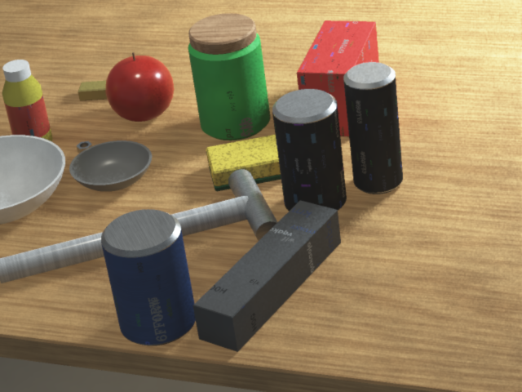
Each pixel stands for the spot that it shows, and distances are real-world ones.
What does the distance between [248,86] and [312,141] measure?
196mm

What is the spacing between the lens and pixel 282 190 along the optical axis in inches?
58.45

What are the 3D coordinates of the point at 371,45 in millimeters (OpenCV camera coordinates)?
(128, -175, 1642)

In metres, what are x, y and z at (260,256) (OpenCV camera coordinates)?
(0.000, 0.058, 1.353)

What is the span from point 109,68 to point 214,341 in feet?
1.98

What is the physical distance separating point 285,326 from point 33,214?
1.186 feet

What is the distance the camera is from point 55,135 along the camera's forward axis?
5.527ft

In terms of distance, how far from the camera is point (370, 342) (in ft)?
4.24

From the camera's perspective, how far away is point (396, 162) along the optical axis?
4.858 ft

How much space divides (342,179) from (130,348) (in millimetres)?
296

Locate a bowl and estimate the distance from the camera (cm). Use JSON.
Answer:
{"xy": [111, 165], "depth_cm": 160.1}

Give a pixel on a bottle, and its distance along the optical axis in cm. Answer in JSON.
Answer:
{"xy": [24, 101], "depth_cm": 162.3}

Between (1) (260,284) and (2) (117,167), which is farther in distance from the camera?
(2) (117,167)

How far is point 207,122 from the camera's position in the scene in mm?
1619

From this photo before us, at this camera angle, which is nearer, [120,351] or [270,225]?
[120,351]

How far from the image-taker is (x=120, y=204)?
1.54 meters

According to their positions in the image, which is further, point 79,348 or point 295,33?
point 295,33

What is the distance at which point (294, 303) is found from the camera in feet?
4.44

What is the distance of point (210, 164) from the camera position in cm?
153.9
